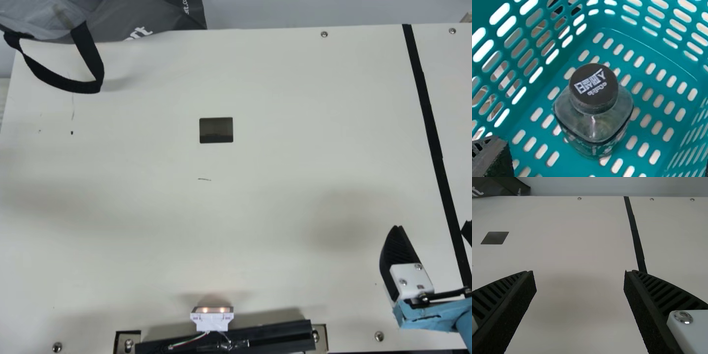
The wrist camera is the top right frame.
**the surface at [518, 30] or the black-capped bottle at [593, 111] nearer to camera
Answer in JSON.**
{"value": "black-capped bottle at [593, 111]"}

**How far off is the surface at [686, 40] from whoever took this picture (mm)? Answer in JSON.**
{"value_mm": 396}

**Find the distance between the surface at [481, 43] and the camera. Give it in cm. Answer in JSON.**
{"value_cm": 30}

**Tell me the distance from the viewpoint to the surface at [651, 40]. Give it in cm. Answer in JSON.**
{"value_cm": 44}

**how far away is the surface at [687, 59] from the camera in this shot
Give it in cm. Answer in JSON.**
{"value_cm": 41}

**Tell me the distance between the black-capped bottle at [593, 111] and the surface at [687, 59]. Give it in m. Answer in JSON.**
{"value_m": 0.23}

